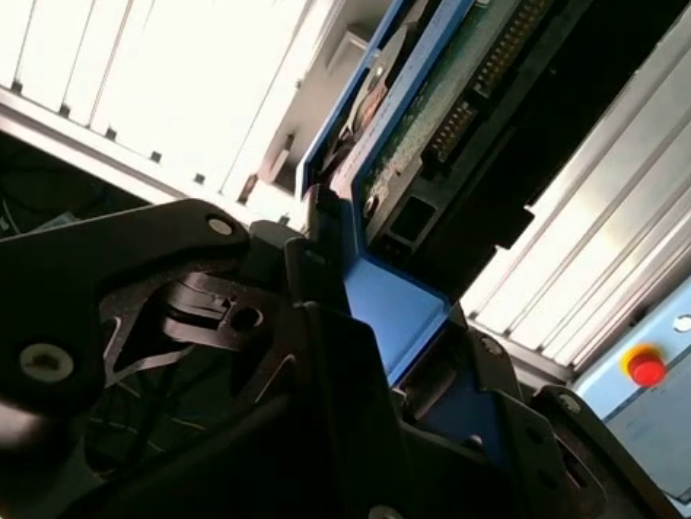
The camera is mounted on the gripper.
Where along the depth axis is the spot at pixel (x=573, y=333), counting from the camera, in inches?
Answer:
21.9 inches
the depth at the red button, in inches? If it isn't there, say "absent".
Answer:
20.0 inches
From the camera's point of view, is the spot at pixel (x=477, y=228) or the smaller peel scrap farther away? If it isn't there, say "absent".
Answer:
absent
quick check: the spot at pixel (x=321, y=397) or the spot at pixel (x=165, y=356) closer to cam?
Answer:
the spot at pixel (x=321, y=397)
